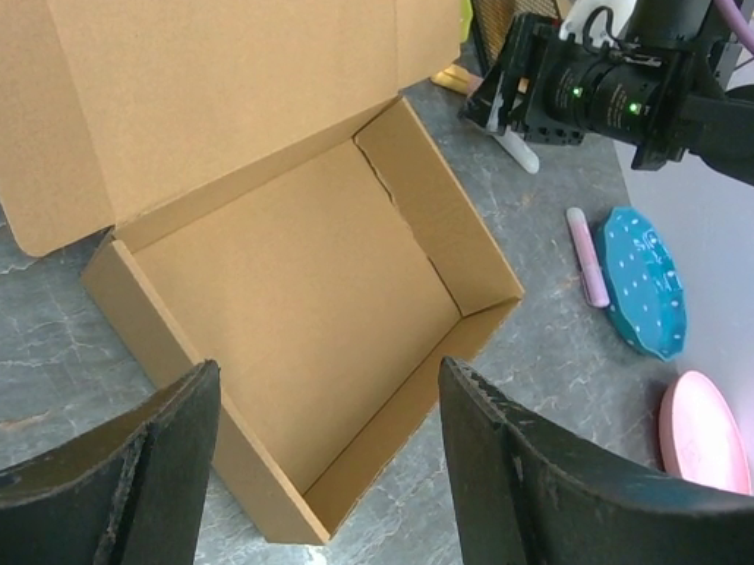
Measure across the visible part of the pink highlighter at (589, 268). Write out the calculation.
Actual size ≈ 11.7 cm
Opposite edges: (575, 208), (599, 306)
Apparent size = sqrt((599 - 575)^2 + (306 - 208)^2) = 101 px
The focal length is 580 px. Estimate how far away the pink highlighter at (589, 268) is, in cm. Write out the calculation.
Distance from the camera = focal length * actual size / apparent size = 580 * 11.7 / 101 = 67.2 cm
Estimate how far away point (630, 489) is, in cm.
6.8
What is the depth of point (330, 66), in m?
0.352
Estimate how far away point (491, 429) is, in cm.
9.8
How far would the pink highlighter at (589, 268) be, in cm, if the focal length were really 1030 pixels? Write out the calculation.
Distance from the camera = focal length * actual size / apparent size = 1030 * 11.7 / 101 = 119.3 cm
